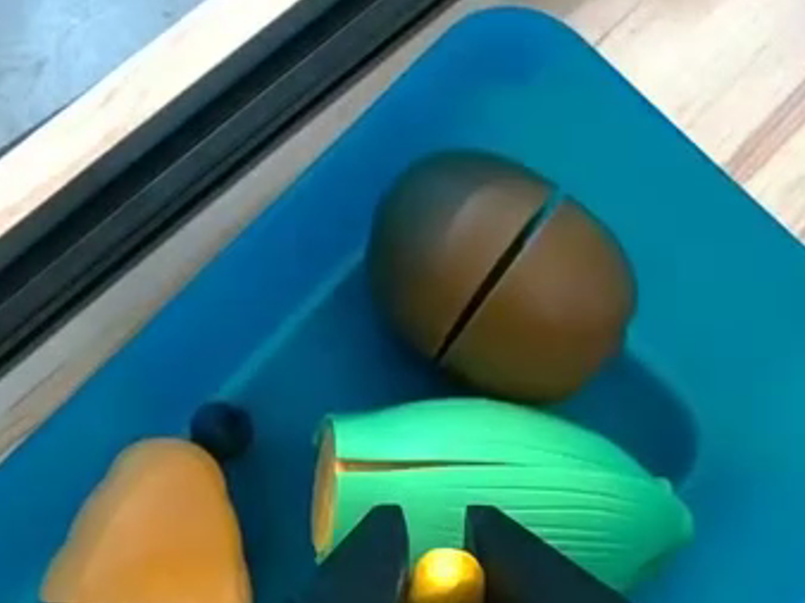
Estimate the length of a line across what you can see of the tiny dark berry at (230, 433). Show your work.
Physical span: about 1.6 cm
Edge pixels: (198, 408), (248, 447)
Span in the image = sqrt((248 - 198)^2 + (447 - 408)^2) = 63 px
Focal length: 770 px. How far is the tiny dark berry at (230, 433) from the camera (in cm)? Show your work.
Distance from the camera = focal length * physical span / span in the image = 770 * 1.6 / 63 = 19.6 cm
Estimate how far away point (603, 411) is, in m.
0.21
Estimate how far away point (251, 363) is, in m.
0.20
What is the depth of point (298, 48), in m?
0.20
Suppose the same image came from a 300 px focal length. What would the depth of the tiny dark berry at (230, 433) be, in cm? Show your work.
Distance from the camera = focal length * physical span / span in the image = 300 * 1.6 / 63 = 7.6 cm
